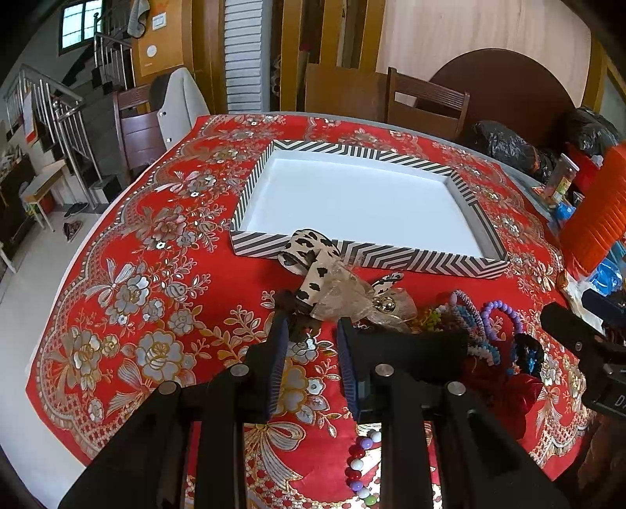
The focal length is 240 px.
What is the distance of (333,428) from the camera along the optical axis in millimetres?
152

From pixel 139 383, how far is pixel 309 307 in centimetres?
17.3

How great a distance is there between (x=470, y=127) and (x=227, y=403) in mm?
1167

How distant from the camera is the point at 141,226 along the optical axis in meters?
0.272

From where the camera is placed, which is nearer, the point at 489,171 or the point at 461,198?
the point at 461,198

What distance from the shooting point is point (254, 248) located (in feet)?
0.774

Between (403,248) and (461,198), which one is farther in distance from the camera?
(461,198)

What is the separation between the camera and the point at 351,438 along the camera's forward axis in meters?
0.147

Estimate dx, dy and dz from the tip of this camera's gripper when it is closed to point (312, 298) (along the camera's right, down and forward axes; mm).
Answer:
(0, -14, 9)

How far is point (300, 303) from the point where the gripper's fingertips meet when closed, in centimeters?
1.7

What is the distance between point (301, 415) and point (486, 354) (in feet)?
0.577

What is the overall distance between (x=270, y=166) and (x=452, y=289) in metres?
0.317

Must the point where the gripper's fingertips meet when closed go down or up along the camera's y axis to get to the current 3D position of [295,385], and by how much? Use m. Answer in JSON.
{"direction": "down", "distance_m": 0.062}

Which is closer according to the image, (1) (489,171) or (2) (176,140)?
(1) (489,171)

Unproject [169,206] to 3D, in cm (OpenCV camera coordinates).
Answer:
(-20.9, -8.2, 30.0)

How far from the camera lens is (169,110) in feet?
2.286

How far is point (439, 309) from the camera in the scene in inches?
8.07

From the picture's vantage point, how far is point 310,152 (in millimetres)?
376

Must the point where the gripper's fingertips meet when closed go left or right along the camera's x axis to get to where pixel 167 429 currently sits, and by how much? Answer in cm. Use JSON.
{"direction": "left", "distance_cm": 4.2}

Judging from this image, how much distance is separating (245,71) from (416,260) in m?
1.175

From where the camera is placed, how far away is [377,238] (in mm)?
280

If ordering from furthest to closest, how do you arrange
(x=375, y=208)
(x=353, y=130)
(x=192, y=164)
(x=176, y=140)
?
(x=176, y=140) > (x=353, y=130) > (x=192, y=164) > (x=375, y=208)

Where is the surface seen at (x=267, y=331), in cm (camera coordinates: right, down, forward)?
(-4.0, 6.0, 20.1)

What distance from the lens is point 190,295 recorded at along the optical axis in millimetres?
215

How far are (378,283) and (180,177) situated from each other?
1.192ft

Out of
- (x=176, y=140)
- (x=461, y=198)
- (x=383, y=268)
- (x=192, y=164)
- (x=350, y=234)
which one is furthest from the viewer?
(x=176, y=140)

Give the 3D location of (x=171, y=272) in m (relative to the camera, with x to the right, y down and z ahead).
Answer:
(-0.155, 0.011, 0.231)
